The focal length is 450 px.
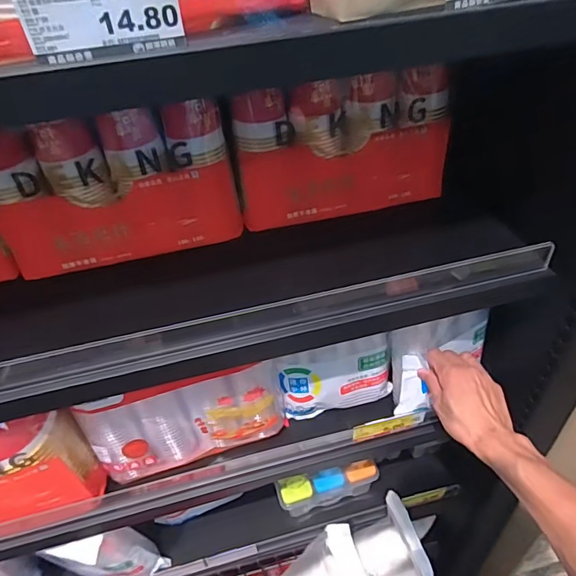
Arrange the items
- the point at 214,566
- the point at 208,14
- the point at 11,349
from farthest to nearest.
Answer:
the point at 214,566
the point at 11,349
the point at 208,14

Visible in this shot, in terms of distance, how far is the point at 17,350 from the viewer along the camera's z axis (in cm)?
63.7

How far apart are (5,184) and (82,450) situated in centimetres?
33.8

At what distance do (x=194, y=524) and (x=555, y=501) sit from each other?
0.667m

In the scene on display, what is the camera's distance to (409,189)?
24.45 inches

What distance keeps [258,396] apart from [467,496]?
83.8 centimetres

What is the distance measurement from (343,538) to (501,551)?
24.43 inches

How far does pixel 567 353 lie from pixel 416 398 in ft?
0.650

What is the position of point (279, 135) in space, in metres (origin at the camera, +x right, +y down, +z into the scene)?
(-0.010, -0.179, 0.531)

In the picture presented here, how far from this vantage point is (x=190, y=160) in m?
0.514

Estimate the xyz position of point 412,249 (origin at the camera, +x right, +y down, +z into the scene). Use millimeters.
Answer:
(165, -50, 598)

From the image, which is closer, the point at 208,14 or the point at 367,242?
the point at 208,14

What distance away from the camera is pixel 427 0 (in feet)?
1.030

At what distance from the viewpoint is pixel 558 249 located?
0.504 metres

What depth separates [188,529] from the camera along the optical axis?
33.72 inches

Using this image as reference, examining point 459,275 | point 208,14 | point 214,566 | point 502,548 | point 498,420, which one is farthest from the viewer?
point 502,548

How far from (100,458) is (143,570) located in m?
0.314

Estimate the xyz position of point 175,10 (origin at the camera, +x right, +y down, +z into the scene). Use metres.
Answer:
(-0.069, -0.170, 0.277)

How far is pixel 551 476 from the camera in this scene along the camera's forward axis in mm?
441

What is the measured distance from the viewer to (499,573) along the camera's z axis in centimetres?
111.3

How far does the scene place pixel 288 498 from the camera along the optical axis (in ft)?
2.666

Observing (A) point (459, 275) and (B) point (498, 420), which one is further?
(A) point (459, 275)

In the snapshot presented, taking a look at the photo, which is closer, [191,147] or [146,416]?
[191,147]
